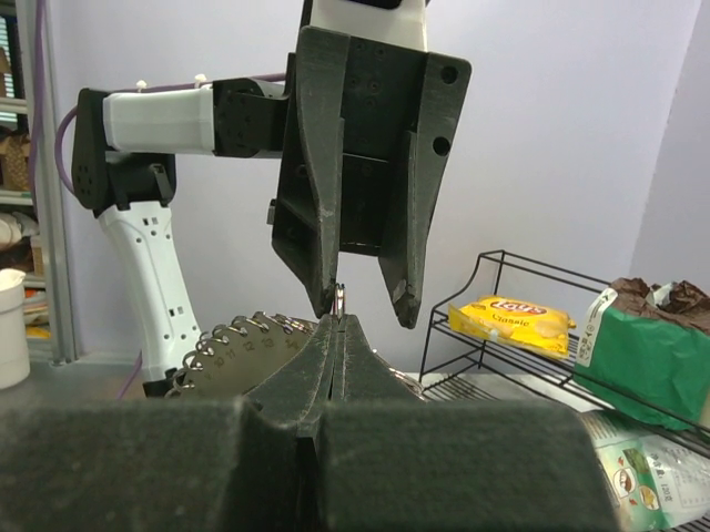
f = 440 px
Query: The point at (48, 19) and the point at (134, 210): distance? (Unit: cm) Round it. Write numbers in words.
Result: Thirty-nine centimetres.
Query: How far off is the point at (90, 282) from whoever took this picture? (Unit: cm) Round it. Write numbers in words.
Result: Seventy-four centimetres.
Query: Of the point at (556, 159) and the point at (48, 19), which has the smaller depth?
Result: The point at (48, 19).
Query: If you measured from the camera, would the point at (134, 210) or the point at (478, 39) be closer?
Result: The point at (134, 210).
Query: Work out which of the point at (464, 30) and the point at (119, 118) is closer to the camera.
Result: The point at (119, 118).
